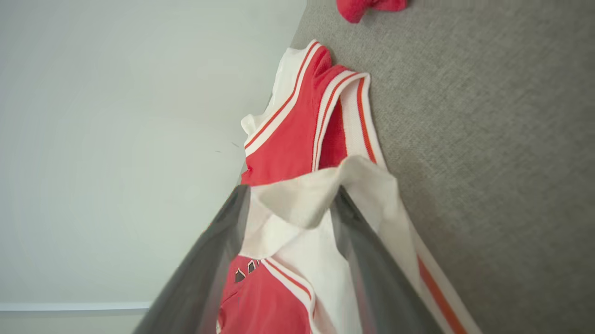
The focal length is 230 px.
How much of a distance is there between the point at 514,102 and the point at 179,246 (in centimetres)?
94.4

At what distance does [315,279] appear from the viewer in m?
0.128

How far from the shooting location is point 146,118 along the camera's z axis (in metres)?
0.477

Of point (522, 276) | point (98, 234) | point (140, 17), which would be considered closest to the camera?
point (522, 276)

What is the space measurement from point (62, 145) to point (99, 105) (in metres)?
0.146

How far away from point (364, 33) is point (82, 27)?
46.3 centimetres

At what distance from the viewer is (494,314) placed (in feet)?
0.225

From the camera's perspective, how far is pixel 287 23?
0.404 metres

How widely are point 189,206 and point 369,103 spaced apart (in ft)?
2.246

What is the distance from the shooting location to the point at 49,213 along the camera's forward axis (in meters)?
0.579

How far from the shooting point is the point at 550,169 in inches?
2.40

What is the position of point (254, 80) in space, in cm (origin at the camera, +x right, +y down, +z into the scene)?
(-8.8, -17.7, 47.0)

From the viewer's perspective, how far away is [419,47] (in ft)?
0.338

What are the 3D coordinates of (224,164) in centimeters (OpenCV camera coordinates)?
(-19.2, -0.4, 61.0)

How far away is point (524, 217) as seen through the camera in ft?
0.214

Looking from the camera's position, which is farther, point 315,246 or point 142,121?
point 142,121

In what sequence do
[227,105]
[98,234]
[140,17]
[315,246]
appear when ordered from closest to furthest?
1. [315,246]
2. [140,17]
3. [227,105]
4. [98,234]

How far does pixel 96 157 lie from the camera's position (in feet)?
1.676

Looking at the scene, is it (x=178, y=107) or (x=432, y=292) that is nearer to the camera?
(x=432, y=292)

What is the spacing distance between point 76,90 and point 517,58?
602mm

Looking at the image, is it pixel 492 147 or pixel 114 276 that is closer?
pixel 492 147

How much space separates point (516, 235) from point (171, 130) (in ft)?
1.874

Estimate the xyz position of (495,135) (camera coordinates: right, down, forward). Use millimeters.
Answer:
(66, -10, 74)
